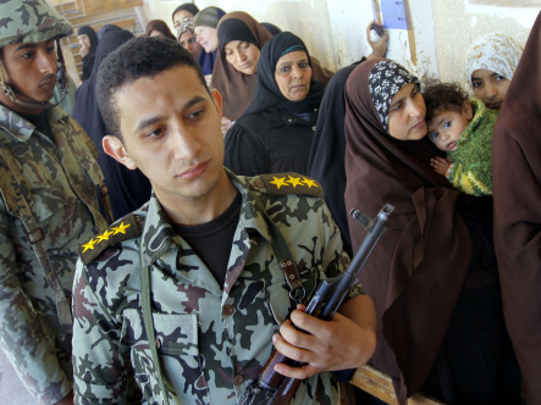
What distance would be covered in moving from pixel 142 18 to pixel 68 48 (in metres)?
1.94

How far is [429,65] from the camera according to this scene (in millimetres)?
3347

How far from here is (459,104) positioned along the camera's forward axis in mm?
2311

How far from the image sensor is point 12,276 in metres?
1.86

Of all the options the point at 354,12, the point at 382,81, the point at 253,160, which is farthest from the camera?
the point at 354,12

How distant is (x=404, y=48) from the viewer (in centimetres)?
354

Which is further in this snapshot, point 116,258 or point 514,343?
point 514,343

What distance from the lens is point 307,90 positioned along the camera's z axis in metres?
3.29

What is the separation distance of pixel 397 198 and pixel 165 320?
3.85 ft

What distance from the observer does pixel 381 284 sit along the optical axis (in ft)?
7.25

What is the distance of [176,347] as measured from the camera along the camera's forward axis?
1.27 metres

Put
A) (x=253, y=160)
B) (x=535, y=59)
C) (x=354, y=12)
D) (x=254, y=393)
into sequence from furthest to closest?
1. (x=354, y=12)
2. (x=253, y=160)
3. (x=535, y=59)
4. (x=254, y=393)

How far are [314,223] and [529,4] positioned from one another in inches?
73.9

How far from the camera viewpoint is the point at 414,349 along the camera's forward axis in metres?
2.17

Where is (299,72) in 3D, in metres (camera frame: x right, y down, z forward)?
(0.17, -0.73, 3.23)

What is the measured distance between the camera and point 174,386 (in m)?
1.30

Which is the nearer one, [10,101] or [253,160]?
[10,101]

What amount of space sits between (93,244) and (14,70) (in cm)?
106

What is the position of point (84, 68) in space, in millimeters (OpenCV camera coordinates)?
(-2049, -1482, 6544)

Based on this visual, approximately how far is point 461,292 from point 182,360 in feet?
4.28

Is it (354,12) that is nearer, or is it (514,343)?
(514,343)

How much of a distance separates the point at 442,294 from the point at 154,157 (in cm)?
134

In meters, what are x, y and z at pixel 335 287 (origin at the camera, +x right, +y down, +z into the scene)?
(0.13, 0.18, 1.18)
